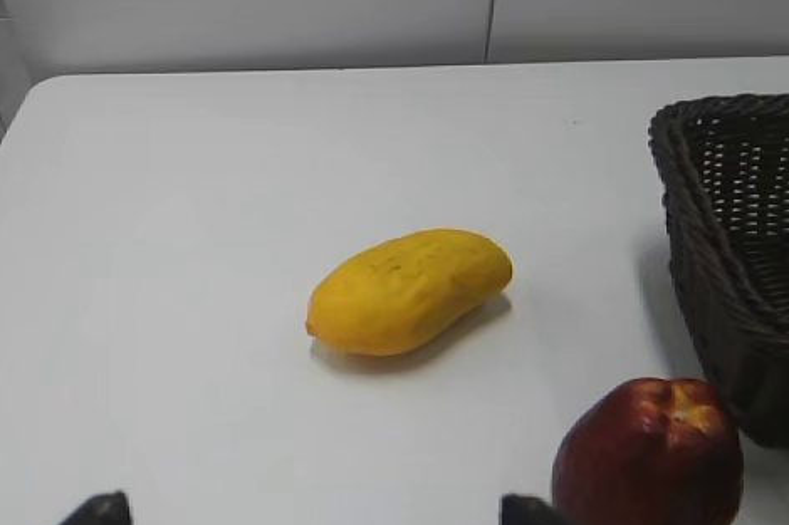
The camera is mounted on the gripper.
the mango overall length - 4.7 inches
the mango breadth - 2.4 inches
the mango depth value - 17.2 inches
